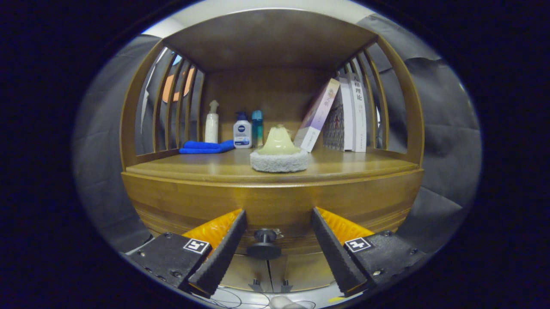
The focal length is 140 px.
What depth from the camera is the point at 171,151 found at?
29.1 centimetres

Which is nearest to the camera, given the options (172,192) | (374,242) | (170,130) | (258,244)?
(374,242)

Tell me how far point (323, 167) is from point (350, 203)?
0.064 metres

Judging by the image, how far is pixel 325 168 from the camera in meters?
0.167

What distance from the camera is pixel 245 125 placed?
43.6 centimetres

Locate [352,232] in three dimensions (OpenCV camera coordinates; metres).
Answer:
(0.059, 0.069, 0.082)

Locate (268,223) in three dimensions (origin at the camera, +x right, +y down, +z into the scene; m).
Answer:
(-0.012, 0.088, 0.140)

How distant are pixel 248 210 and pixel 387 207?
0.199 m

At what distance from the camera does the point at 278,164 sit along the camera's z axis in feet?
0.504

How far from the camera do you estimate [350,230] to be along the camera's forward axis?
0.086 m

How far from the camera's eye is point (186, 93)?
0.325 m

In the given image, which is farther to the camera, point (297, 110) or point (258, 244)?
point (297, 110)

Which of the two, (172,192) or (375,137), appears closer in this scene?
(172,192)

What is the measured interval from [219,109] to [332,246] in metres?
0.545

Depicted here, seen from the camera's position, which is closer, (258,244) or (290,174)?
(258,244)

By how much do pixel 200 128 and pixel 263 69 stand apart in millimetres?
361

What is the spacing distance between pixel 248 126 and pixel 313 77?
0.339 metres

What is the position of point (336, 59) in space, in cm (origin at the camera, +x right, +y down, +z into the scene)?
(20.3, -39.5, 33.3)

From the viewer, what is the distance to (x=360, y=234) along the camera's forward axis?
3.00 inches

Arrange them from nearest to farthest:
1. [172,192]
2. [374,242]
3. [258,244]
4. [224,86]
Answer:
[374,242], [258,244], [172,192], [224,86]

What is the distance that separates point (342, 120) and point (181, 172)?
0.374m

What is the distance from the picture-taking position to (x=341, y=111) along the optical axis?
12.99 inches

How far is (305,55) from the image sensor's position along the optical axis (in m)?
0.335
